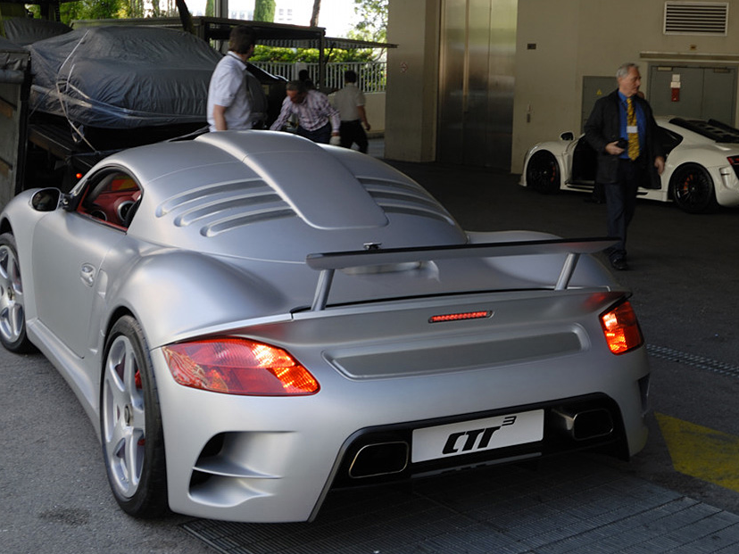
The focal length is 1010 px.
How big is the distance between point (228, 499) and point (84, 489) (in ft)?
3.14

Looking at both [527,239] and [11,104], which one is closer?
[527,239]

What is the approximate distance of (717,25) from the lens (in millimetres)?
16892

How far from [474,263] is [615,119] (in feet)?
17.0

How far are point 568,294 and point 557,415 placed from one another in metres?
0.44

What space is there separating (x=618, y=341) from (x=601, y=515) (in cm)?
64

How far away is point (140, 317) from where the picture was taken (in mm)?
3514

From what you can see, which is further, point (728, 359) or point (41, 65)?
point (41, 65)

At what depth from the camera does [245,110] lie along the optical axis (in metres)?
8.26

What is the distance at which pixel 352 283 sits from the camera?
3590mm

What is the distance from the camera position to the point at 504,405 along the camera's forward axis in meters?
3.33

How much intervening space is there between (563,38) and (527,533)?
52.1 feet

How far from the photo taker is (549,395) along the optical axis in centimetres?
340

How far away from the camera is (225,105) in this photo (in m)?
8.15

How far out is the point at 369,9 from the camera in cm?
4995

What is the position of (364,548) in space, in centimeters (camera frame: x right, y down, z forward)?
(-2, 92, 341)

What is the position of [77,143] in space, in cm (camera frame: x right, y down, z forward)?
(-302, -138, 1044)

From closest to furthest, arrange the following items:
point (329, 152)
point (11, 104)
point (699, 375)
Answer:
point (329, 152)
point (699, 375)
point (11, 104)

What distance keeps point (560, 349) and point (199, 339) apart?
4.04 ft

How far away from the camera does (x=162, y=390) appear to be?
130 inches

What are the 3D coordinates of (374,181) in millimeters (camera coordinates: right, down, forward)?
(22, -431, 4561)

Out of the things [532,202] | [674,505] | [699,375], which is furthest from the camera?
[532,202]

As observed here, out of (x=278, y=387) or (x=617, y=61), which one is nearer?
(x=278, y=387)
